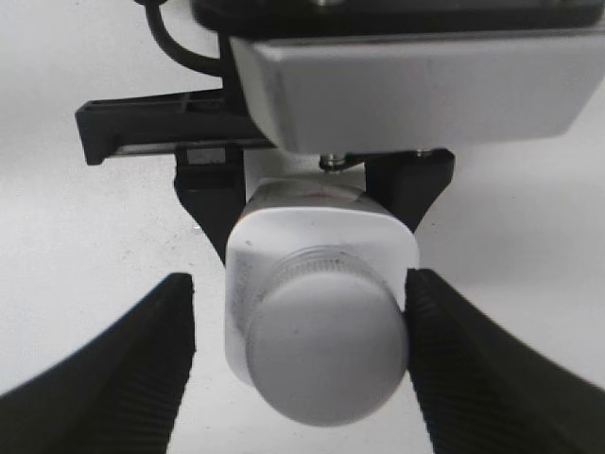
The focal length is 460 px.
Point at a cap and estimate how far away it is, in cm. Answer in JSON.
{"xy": [325, 354], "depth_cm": 10.6}
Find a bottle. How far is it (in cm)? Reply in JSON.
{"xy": [321, 236], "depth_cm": 12.8}
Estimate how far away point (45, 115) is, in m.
0.217
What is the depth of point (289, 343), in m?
0.106
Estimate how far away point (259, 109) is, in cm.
9.2
